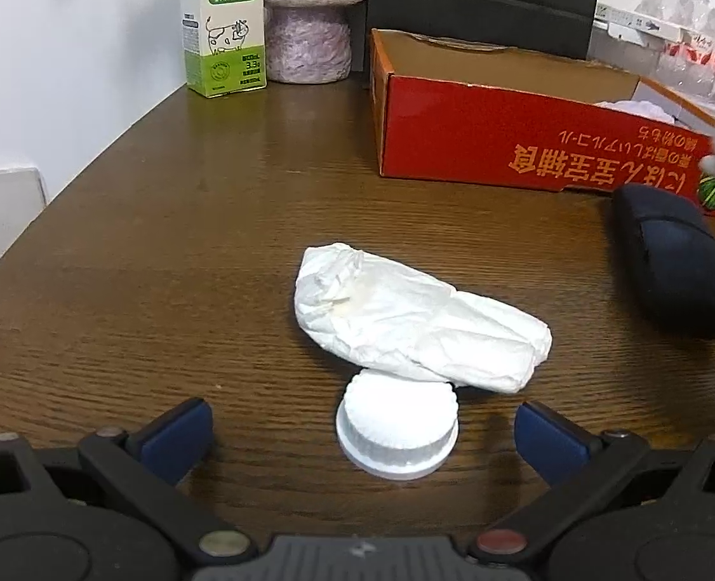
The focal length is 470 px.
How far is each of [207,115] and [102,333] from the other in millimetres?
287

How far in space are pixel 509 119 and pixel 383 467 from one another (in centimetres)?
23.2

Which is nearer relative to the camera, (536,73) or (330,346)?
(330,346)

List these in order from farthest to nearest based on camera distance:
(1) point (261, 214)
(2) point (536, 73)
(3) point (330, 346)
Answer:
(2) point (536, 73)
(1) point (261, 214)
(3) point (330, 346)

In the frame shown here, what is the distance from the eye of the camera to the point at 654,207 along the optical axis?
25.0 centimetres

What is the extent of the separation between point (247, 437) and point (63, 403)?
0.253ft

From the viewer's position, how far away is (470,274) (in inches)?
9.20

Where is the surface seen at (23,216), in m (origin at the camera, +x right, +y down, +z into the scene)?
(-0.631, -0.138, 0.727)

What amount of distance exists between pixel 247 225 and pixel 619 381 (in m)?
0.206

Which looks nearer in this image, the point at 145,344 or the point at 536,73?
the point at 145,344

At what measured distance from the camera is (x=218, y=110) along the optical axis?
41.7cm

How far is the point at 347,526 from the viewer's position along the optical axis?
0.426ft

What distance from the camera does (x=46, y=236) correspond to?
0.245 meters

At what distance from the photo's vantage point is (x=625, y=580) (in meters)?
0.046

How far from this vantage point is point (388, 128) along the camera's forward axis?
28.7cm

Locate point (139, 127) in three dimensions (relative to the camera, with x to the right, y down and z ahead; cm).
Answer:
(-20.1, -15.0, 38.6)

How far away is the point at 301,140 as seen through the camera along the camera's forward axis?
36.0 cm
